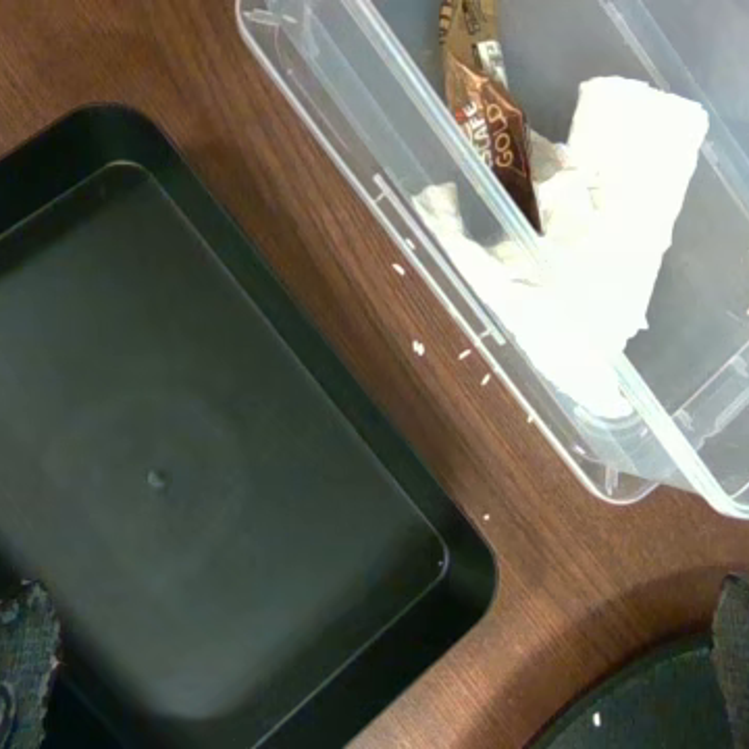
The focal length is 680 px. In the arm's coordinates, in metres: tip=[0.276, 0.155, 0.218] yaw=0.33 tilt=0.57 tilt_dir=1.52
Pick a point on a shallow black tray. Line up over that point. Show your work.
Shallow black tray: at (44, 398)
Spot straight below the gripper: (274, 480)
Gap right in the image ~ -0.102 m
Gap up in the image ~ 0.037 m
Image right, in the arm's axes = (cos(yaw), sin(yaw)) = (cos(0.33), sin(0.33)) = (0.946, 0.324)
Image up, in the arm's axes = (-sin(yaw), cos(yaw)) = (-0.324, 0.946)
Move = gap right * image right + gap up * image up = -0.102 * (0.946, 0.324) + 0.037 * (-0.324, 0.946) = (-0.108, 0.002) m
Target = tip + move = (0.276, 0.155) + (-0.108, 0.002) = (0.168, 0.157) m
Distance to move = sqrt((-0.108)**2 + 0.002**2) = 0.108 m
Lined up before moving (within 0.02 m)? 0.108 >= 0.02, so no
